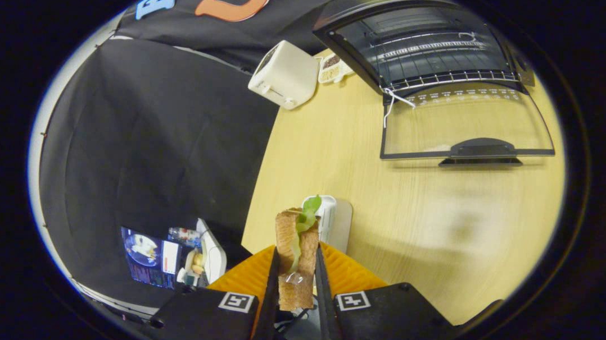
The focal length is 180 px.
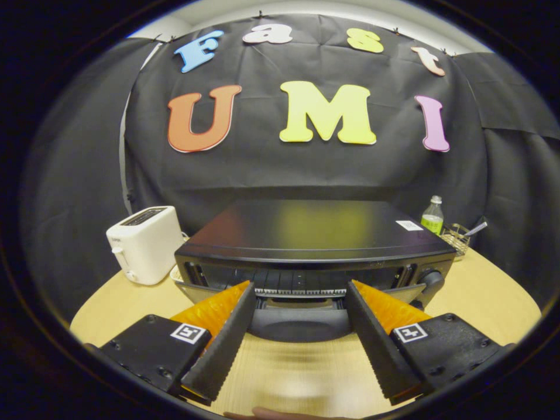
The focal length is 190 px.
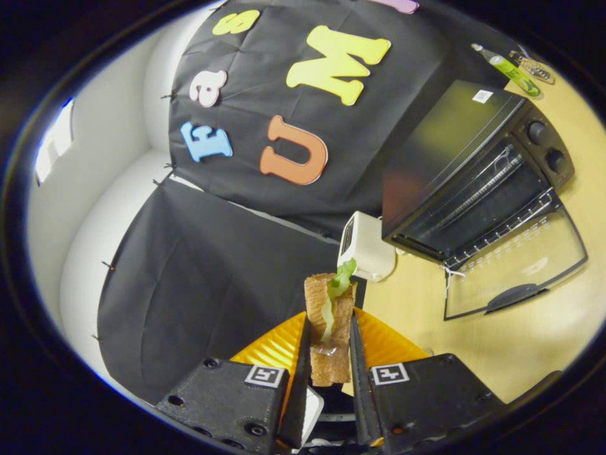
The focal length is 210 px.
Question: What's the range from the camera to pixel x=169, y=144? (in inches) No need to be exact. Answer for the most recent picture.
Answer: 44 inches

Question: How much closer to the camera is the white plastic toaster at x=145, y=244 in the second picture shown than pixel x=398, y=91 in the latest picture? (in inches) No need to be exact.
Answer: 5 inches

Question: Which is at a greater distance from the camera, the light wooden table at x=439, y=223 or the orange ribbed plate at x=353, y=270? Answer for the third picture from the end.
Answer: the light wooden table

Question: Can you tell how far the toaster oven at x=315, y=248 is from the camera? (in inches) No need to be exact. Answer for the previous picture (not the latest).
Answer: 8 inches

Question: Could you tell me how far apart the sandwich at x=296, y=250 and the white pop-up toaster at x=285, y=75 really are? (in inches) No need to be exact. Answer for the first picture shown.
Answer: 18 inches

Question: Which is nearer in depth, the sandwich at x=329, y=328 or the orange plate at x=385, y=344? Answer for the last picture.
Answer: the orange plate

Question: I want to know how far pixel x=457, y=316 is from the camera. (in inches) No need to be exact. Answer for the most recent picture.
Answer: 11 inches

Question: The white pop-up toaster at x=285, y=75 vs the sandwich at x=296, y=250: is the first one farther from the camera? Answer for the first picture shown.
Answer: yes

